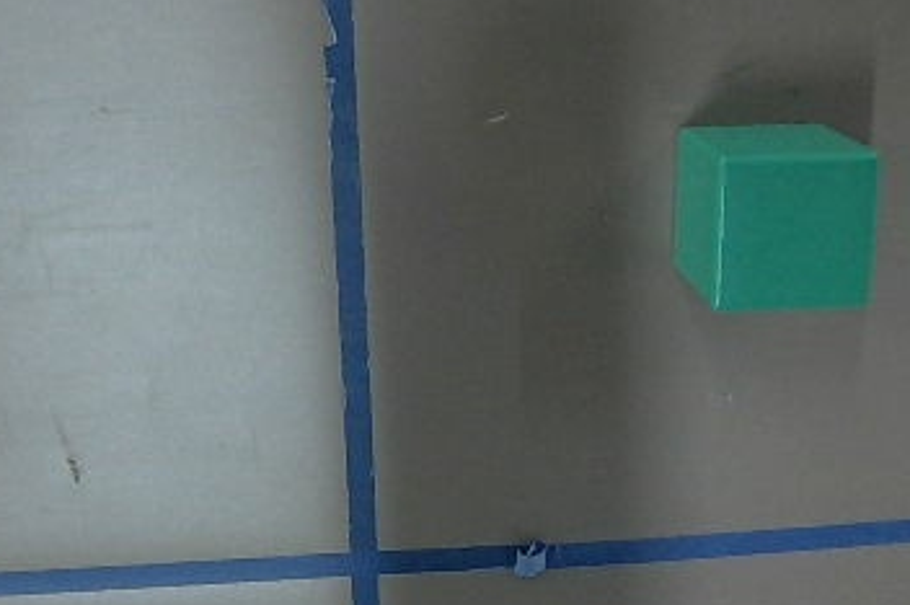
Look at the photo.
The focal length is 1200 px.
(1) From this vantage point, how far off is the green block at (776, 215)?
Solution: I'd estimate 14.6 inches.
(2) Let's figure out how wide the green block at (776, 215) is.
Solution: 2.5 inches, roughly.
